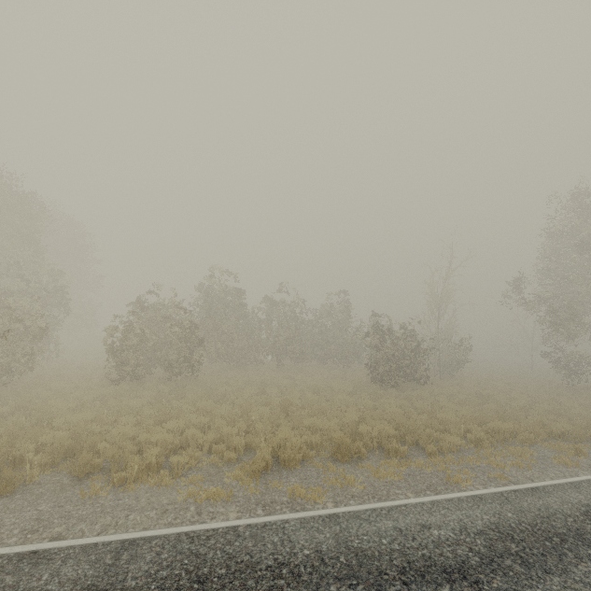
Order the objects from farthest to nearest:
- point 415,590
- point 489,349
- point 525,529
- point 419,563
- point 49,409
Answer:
point 489,349 > point 49,409 > point 525,529 > point 419,563 > point 415,590

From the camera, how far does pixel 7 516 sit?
5.32 metres

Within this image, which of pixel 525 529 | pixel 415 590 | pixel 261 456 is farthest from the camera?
pixel 261 456

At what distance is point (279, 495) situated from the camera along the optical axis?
6510 mm

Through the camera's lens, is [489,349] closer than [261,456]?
No

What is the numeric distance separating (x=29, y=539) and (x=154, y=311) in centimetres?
1464

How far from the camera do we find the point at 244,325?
78.6 ft

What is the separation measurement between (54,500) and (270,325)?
58.9 feet

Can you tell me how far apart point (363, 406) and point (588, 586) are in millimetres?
9813

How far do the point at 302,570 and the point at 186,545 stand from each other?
1.84 meters

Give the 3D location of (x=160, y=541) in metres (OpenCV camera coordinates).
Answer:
(-2.14, 3.91, 4.71)

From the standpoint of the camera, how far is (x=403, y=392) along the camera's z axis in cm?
1804

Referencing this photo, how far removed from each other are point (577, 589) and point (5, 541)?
8.53 meters

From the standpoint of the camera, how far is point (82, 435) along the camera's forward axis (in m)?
8.03

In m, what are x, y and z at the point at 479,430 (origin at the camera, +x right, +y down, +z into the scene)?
(6.73, 5.00, 10.92)

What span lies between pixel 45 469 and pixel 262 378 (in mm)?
12773

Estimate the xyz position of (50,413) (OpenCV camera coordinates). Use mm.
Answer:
(-8052, 3918, 9813)

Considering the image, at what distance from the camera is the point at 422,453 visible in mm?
9295

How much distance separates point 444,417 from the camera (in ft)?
42.9

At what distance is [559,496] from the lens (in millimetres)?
6788

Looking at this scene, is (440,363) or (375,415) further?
(440,363)

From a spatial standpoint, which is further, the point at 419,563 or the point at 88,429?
the point at 88,429

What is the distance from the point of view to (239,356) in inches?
928
